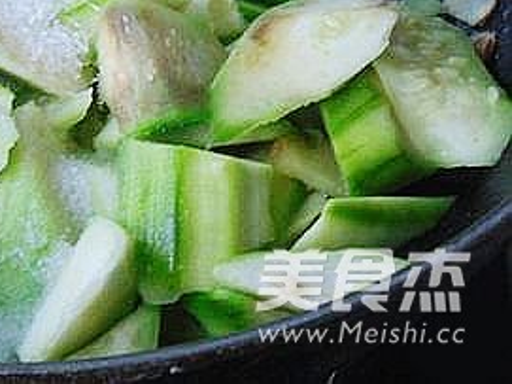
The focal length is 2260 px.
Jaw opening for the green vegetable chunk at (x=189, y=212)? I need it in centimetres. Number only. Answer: 3.4
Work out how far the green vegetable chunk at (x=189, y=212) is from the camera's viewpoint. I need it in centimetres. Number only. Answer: 52.0
